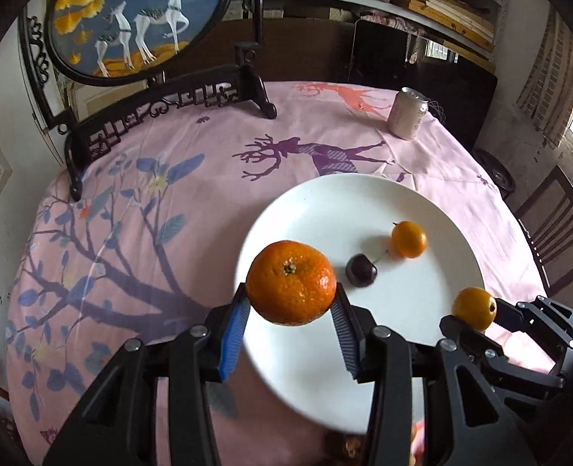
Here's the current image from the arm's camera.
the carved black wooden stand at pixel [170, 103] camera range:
32 cm
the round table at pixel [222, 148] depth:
31 cm
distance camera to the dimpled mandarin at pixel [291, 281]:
10 cm
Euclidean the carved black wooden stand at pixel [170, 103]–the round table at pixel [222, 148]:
15 cm
